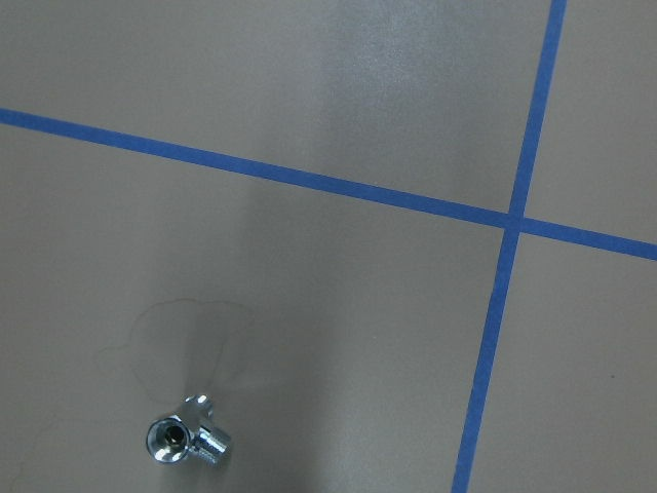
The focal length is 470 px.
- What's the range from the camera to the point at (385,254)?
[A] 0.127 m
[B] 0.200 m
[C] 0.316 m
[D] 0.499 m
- C
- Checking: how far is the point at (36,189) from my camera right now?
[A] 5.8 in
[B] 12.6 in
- B
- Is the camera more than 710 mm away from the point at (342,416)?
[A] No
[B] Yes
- A
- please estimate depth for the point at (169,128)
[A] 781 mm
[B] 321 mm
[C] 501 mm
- B
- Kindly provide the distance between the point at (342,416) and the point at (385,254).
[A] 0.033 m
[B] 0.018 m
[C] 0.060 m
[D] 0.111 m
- D
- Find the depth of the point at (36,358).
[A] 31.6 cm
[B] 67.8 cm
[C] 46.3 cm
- A
